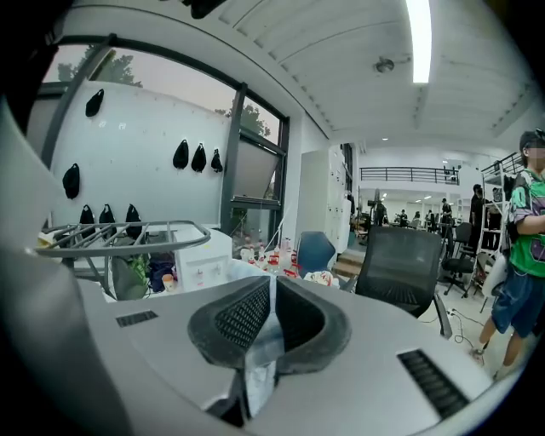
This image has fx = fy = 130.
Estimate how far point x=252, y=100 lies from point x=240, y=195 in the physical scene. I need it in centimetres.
approx. 134.8 centimetres
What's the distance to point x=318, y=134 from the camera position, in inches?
approx. 85.7 inches
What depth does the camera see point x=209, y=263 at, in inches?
approx. 24.7 inches
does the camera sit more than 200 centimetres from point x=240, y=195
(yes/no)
no
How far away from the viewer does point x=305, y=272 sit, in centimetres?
approx. 109.9 centimetres
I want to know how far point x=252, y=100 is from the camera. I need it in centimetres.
approx. 143.8 centimetres
